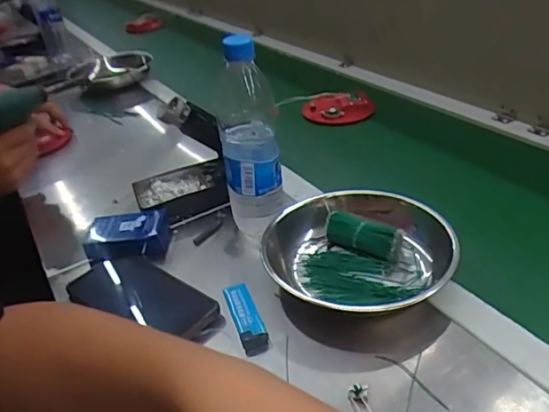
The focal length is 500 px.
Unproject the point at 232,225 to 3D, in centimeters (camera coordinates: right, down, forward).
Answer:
(-5.2, 2.5, 61.5)

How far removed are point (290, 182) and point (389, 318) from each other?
261mm

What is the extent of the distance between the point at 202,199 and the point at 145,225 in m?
0.08

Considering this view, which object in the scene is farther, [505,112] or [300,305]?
[505,112]

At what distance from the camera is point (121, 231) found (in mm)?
595

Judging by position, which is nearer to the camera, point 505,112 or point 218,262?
point 218,262

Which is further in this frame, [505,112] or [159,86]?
[159,86]

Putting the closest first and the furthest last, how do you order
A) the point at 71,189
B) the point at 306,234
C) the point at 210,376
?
1. the point at 210,376
2. the point at 306,234
3. the point at 71,189

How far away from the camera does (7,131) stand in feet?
2.33

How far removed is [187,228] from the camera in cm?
63.1

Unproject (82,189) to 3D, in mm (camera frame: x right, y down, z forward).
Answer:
(-645, -55, 1672)

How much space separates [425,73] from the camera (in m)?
1.25

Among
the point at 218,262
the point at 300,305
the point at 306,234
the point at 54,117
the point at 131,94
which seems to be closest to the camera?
the point at 300,305

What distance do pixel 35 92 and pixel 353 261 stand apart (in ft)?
1.95

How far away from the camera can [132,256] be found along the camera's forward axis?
0.57m

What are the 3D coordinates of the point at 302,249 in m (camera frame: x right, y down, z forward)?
(0.031, 0.049, 0.554)

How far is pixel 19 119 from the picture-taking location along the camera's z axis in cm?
67.6

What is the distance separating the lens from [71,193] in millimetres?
1678

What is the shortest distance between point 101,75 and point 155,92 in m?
0.22

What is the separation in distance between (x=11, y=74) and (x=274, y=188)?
1208 millimetres

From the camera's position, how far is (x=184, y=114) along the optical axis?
609mm

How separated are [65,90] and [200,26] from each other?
105.2 centimetres

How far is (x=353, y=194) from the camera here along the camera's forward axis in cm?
57.1
